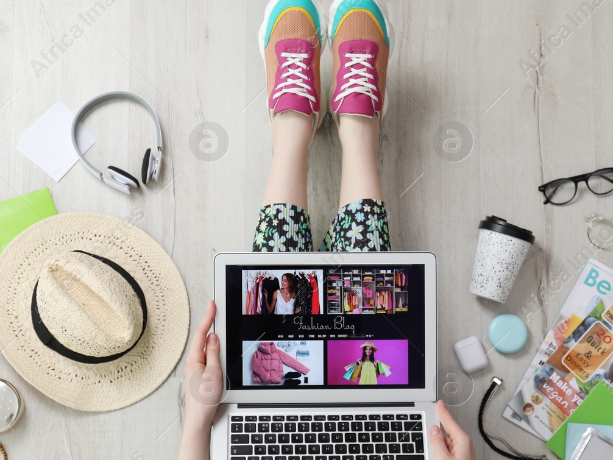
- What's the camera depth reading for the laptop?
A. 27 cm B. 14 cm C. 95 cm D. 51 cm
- C.
